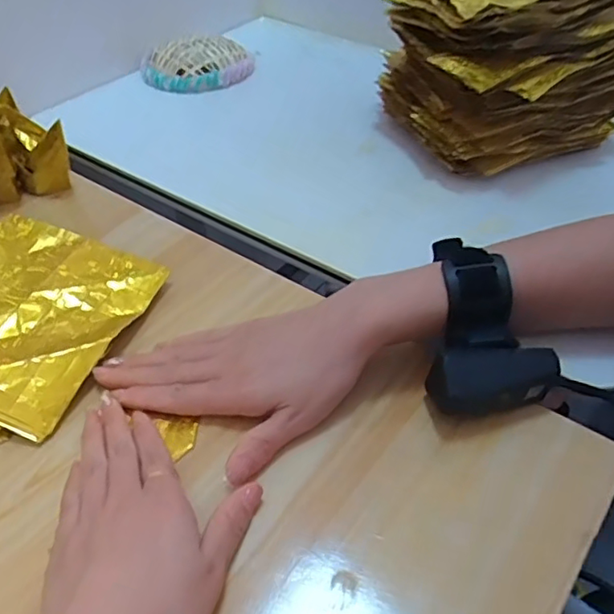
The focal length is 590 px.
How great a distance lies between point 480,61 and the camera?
1.503ft

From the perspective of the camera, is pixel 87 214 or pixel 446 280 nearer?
pixel 446 280

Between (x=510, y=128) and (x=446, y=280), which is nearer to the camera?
(x=446, y=280)

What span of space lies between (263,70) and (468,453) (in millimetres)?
499

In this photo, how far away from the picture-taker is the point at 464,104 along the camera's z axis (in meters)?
0.48

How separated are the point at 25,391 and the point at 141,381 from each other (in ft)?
0.21

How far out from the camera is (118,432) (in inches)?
12.83

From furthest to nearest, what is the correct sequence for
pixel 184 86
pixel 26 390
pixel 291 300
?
pixel 184 86 > pixel 291 300 > pixel 26 390

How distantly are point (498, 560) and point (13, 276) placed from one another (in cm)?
34.7

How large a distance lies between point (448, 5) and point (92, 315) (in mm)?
380

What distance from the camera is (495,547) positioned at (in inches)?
11.37

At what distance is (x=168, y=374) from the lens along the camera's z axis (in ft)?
1.15

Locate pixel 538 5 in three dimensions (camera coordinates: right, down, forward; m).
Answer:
(0.175, -0.227, 0.454)

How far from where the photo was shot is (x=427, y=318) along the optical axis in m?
0.33

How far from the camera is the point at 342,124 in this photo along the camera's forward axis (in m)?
0.60

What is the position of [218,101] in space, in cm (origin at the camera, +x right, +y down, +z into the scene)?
(-9.7, -22.3, 64.3)

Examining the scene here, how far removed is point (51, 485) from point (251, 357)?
13.1cm

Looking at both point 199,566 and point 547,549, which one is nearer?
point 199,566

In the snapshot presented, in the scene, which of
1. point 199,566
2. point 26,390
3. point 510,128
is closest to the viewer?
point 199,566

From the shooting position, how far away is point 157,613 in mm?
233

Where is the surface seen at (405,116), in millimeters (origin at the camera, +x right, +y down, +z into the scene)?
(88, -170, 532)

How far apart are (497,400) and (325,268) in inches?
6.21

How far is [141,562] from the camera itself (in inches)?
9.78
